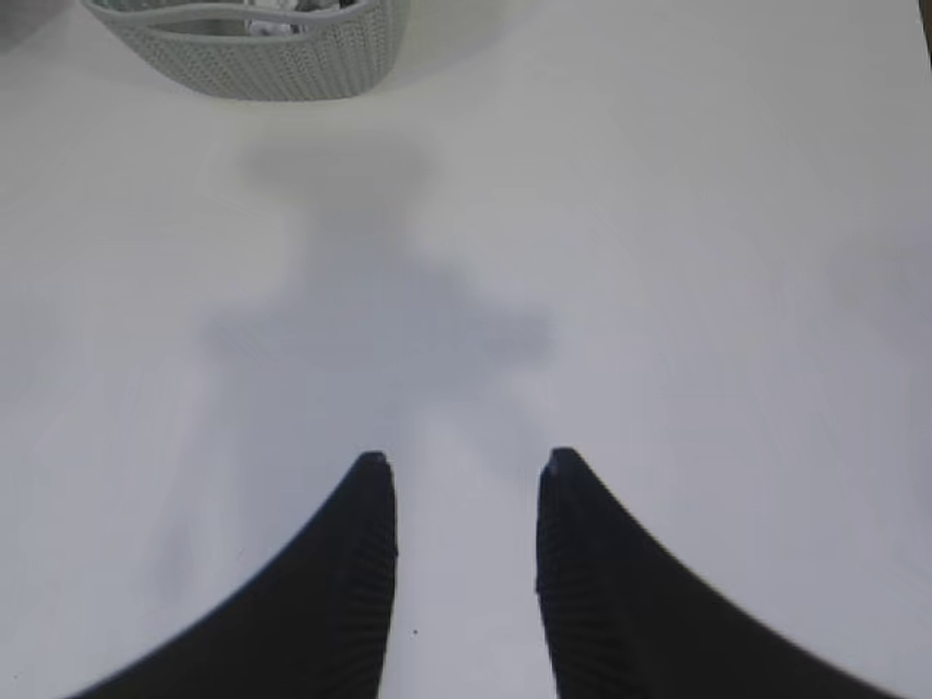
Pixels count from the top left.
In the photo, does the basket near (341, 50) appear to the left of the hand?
yes
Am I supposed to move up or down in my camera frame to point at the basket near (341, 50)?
up
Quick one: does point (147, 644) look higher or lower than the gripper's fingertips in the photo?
lower
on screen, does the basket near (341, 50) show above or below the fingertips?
above
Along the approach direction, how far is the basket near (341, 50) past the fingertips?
approx. 0.246 m
